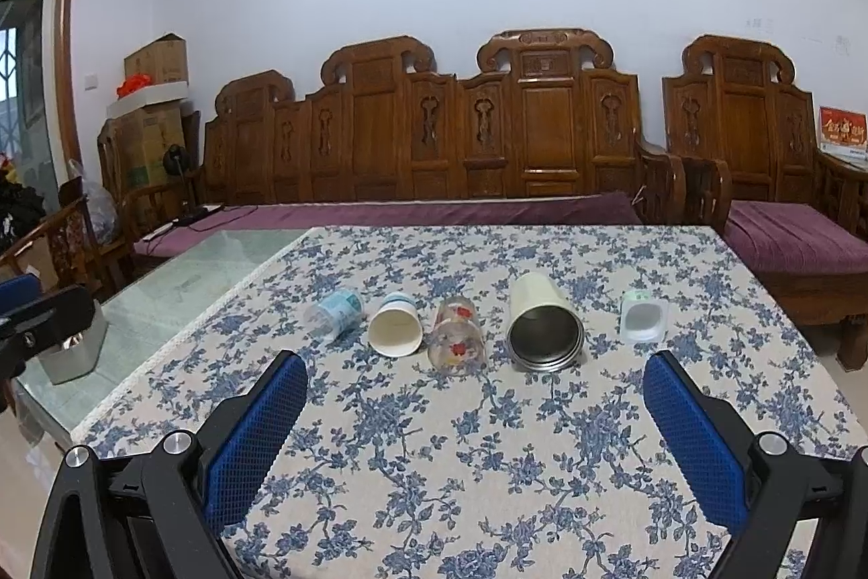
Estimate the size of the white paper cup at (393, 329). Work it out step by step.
True size ≈ 7.7 cm
Edges: (383, 301), (403, 356)
Size in the image = √((403 - 383)² + (356 - 301)²) = 59 px
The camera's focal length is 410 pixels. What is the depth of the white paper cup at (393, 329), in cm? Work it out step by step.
Distance from the camera = focal length × true size / size in the image = 410 × 7.7 / 59 = 53.5 cm
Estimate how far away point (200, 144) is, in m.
1.95
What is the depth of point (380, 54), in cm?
159.7
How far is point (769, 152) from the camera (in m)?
1.32
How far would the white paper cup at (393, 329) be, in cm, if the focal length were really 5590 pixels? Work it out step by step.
Distance from the camera = focal length × true size / size in the image = 5590 × 7.7 / 59 = 729.5 cm
